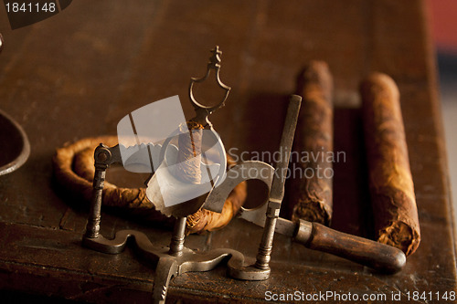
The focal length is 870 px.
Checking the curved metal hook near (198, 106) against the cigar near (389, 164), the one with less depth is the curved metal hook.
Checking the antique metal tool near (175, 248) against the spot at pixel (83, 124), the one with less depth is the antique metal tool near (175, 248).
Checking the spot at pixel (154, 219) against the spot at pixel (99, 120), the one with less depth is the spot at pixel (154, 219).
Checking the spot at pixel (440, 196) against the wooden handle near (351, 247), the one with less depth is the wooden handle near (351, 247).
